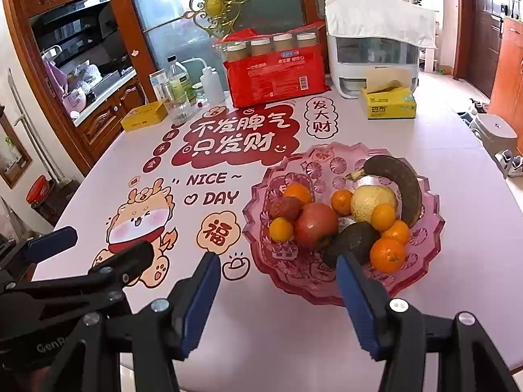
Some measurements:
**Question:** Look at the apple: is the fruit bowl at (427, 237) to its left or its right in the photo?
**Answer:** Right

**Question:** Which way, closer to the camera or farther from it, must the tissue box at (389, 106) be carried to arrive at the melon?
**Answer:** Closer

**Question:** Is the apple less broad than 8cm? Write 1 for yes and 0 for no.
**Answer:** 1

